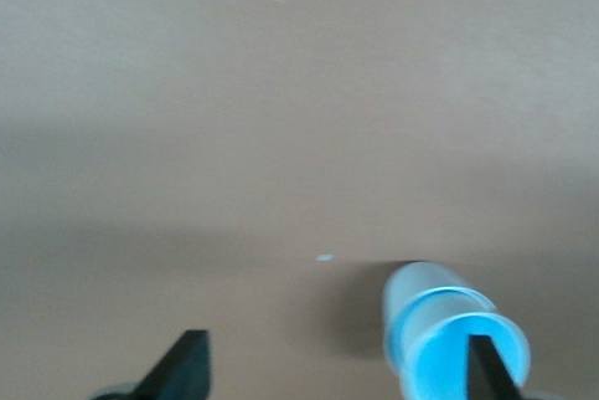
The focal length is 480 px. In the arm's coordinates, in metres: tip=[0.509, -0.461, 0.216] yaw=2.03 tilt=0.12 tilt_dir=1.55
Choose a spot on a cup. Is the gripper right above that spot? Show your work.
Cup: at (434, 309)
Spot straight below the gripper: (326, 220)
Error right in the image ≈ 0.064 m
Error up in the image ≈ -0.036 m
Image right, in the arm's axes = (cos(yaw), sin(yaw)) = (cos(2.03), sin(2.03)) = (-0.443, 0.896)
Image up, in the arm's axes = (-sin(yaw), cos(yaw)) = (-0.896, -0.443)
Move = error right * image right + error up * image up = 0.064 * (-0.443, 0.896) + (-0.036) * (-0.896, -0.443) = (0.004, 0.073) m
Target = tip + move = (0.509, -0.461) + (0.004, 0.073) = (0.513, -0.388) m
Distance to move = sqrt(0.004^2 + 0.073^2) = 0.073 m
Lined up (within 0.02 m)? 0.073 >= 0.02, so no
